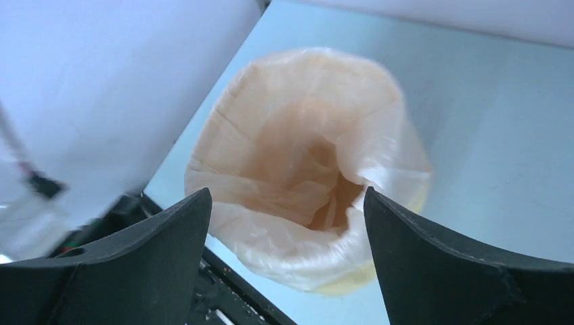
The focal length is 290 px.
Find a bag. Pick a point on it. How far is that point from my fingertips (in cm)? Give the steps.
Where the fingertips would meet: pixel (286, 196), depth ≈ 14.9 cm
Bag: pixel (307, 138), depth ≈ 52.9 cm
Ahead = object depth - fingertip depth = 52.9 - 14.9 = 38.0 cm
Right of the fingertips ≈ 3.4 cm
Down from the fingertips ≈ -6.1 cm
Total distance = sqrt(ahead^2 + right^2 + down^2) = sqrt(38.0^2 + 3.4^2 + (-6.1)^2) = 38.6 cm
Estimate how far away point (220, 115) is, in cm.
41.3
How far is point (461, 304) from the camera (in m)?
0.066
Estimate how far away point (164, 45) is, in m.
0.754
